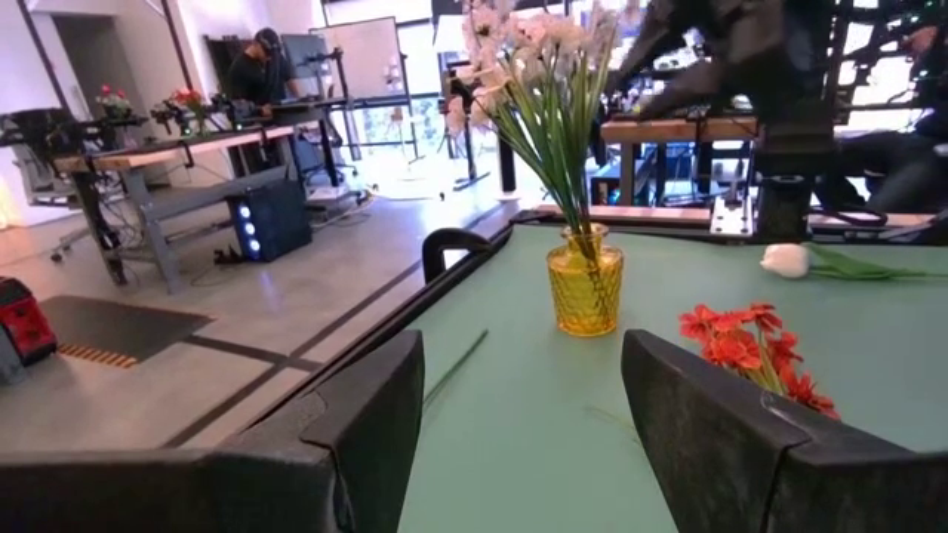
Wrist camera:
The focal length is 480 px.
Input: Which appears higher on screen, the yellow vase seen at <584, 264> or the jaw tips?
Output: The yellow vase seen at <584, 264>.
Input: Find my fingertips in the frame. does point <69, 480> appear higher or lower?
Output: Lower.
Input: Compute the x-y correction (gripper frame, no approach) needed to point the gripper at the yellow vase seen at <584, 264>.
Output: Right: 3.4 inches / down: 3.6 inches.
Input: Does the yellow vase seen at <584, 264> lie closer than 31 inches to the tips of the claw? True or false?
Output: True.
